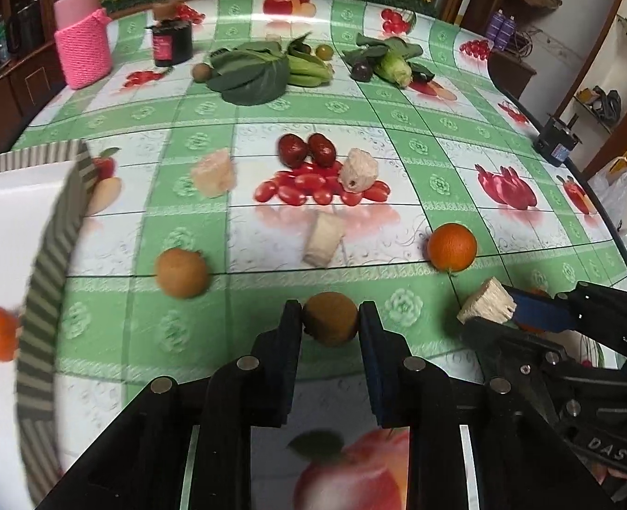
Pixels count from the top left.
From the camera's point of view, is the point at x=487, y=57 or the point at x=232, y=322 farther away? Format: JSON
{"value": "point at x=487, y=57"}

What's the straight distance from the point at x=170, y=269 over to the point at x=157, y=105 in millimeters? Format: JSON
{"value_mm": 206}

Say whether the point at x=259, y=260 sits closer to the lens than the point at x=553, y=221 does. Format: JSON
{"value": true}

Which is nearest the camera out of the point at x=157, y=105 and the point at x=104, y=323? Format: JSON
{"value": "point at x=104, y=323"}

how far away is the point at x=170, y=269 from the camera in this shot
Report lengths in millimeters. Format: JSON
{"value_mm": 124}

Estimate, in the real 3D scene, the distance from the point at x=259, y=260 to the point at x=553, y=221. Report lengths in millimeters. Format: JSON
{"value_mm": 294}

